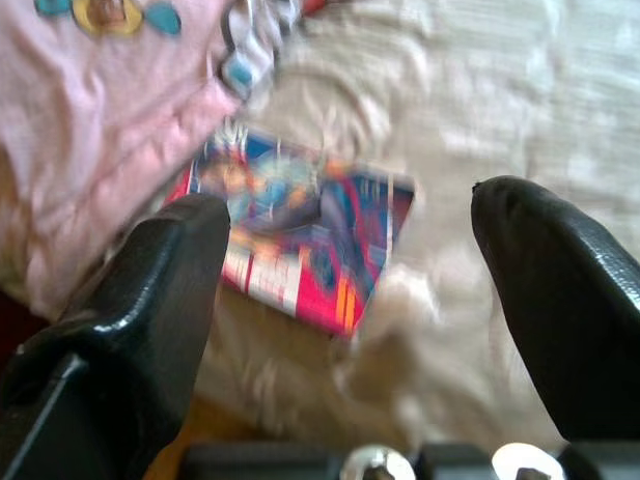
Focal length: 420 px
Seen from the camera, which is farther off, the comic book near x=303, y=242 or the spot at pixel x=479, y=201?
The comic book near x=303, y=242.
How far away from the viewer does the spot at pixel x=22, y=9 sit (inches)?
16.8 inches.
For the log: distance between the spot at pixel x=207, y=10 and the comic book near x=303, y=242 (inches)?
13.0 inches.
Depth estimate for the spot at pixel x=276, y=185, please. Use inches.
16.0 inches.
